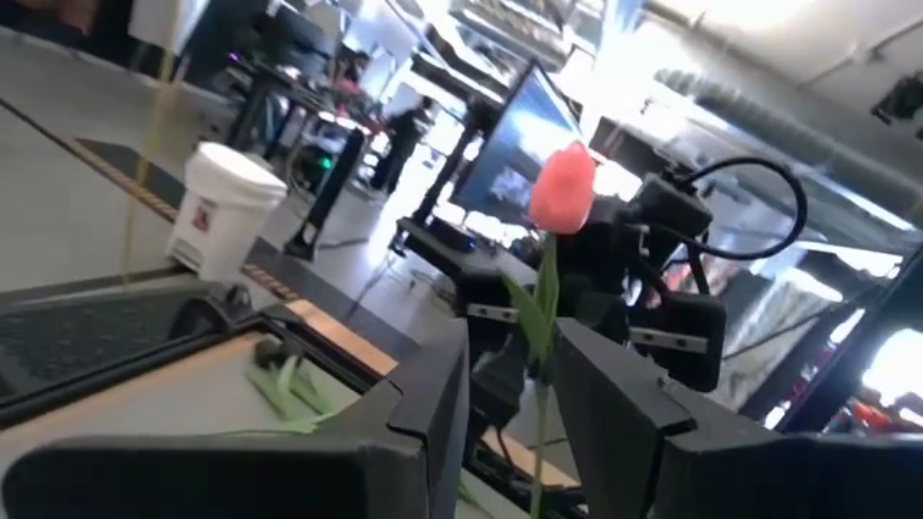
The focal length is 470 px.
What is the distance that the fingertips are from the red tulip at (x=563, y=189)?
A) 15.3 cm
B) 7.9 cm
A
